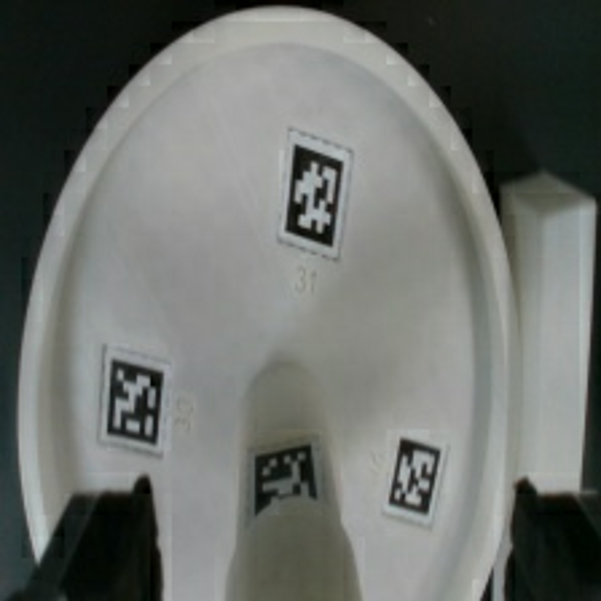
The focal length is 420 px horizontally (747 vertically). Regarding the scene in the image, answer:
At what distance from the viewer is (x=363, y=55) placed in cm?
14.7

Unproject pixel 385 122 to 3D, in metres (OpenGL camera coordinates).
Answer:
(0.031, 0.038, -0.164)

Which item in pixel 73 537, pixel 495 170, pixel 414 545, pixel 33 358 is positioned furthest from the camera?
pixel 414 545

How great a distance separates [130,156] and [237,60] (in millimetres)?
44

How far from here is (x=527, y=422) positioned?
7.01 inches

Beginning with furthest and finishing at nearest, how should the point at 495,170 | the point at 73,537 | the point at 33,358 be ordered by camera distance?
the point at 495,170 → the point at 33,358 → the point at 73,537

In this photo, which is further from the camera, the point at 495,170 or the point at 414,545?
the point at 414,545

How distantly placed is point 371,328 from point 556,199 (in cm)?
7.6

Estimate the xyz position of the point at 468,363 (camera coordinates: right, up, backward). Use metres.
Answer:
(0.073, -0.017, -0.190)

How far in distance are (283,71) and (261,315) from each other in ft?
0.18

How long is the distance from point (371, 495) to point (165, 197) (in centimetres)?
11.7

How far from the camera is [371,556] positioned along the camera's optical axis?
204 mm

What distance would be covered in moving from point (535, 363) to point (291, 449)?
100 millimetres

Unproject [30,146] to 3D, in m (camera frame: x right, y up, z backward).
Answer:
(-0.101, 0.031, -0.156)

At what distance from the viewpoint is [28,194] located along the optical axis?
159 mm

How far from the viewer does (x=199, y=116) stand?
15.6 centimetres

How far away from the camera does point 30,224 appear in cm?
16.1

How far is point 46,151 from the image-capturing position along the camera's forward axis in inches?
6.19

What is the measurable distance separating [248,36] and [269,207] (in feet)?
0.13

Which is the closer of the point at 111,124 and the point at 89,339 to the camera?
the point at 111,124

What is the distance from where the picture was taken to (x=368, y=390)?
0.19m

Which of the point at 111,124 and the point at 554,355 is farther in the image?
the point at 554,355

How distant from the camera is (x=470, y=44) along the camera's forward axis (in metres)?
0.17
